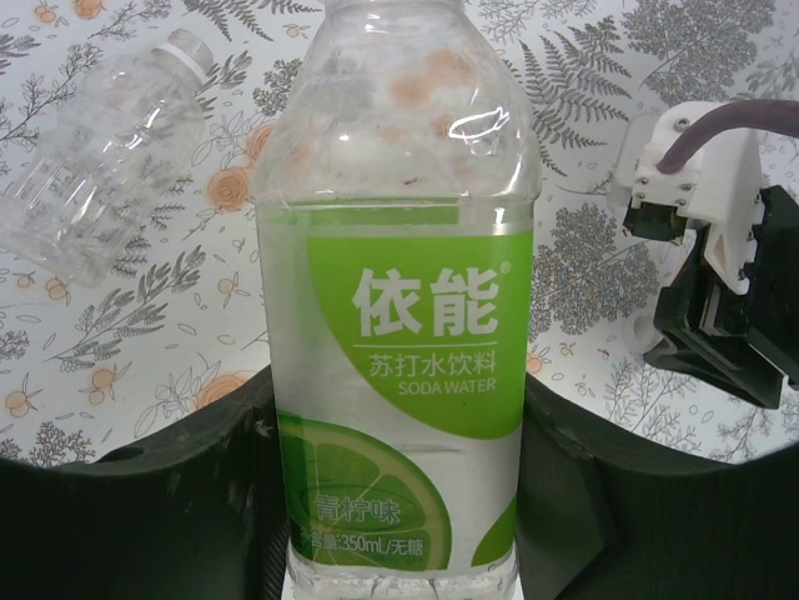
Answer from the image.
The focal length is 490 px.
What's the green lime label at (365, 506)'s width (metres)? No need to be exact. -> 0.03m
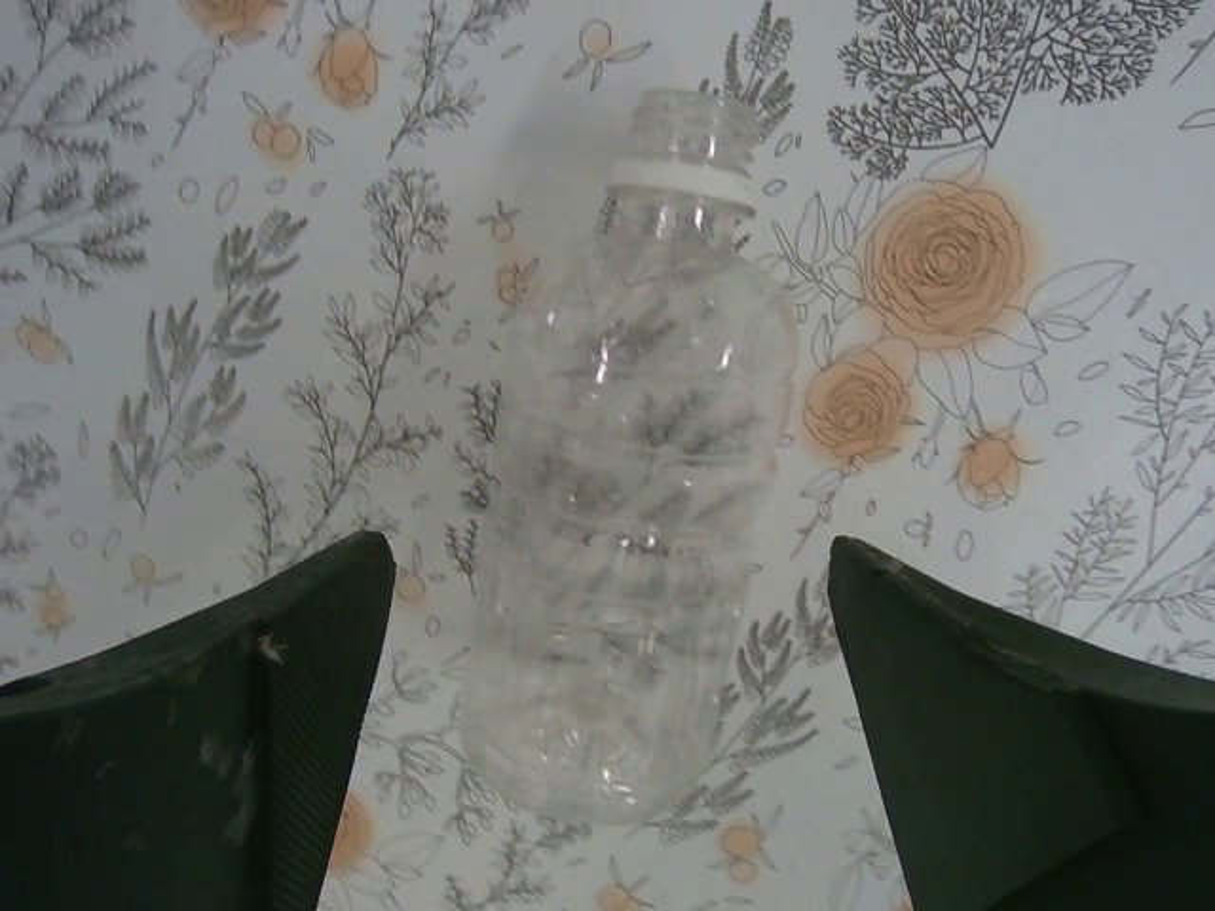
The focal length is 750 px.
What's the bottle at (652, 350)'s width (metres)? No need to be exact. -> 0.08m
